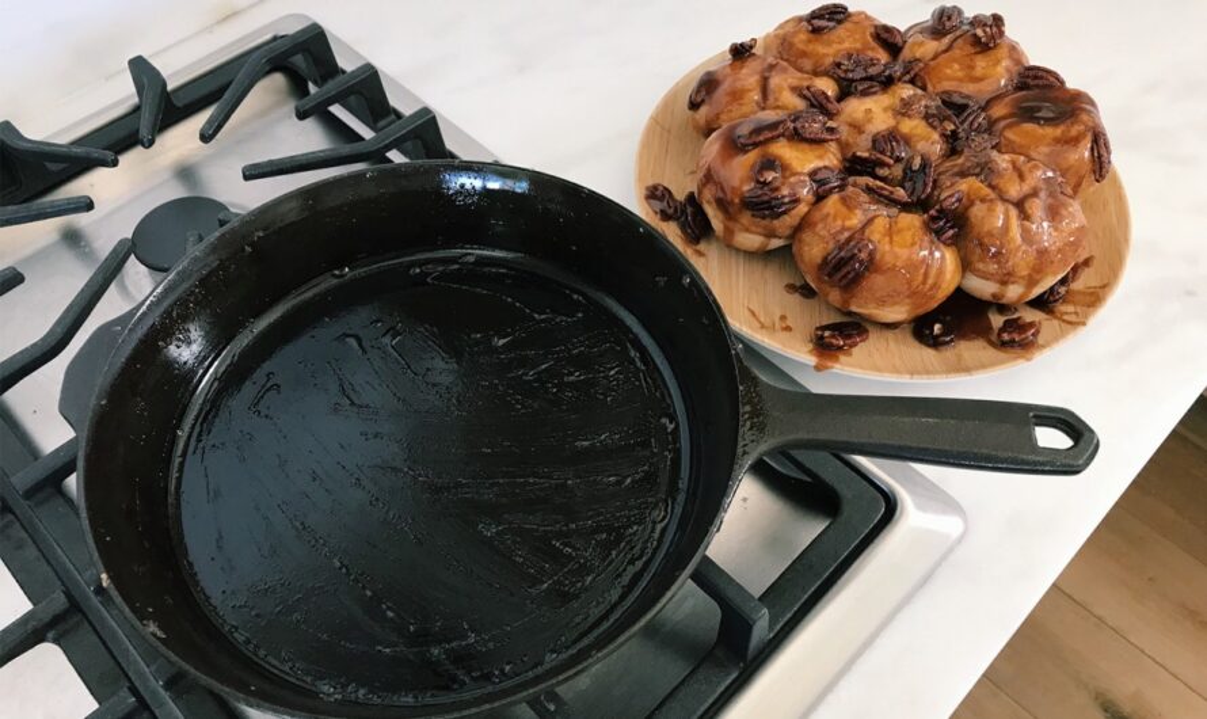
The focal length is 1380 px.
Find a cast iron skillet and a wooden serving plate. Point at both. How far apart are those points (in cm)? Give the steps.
Cast iron skillet: pixel (445, 440), depth ≈ 63.1 cm
Wooden serving plate: pixel (884, 345), depth ≈ 68.6 cm
Difference across the image ≈ 21.7 cm
Depth difference = 68.6 - 63.1 = 5.5 cm
Straight-line distance = sqrt(difference across the image^2 + depth difference^2) = sqrt(21.7^2 + 5.5^2) = 22.4 cm
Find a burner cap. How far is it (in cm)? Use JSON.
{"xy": [175, 229], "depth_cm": 71.7}
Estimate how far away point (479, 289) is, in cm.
68.1
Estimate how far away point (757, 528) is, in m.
0.629
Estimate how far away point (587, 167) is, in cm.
78.4
